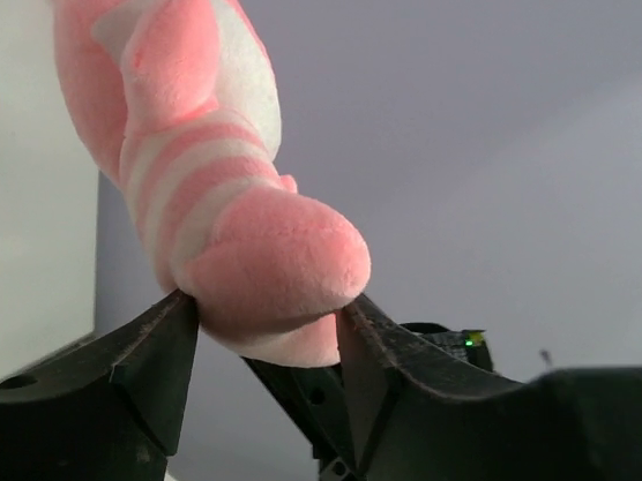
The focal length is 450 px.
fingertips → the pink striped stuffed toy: 8 cm
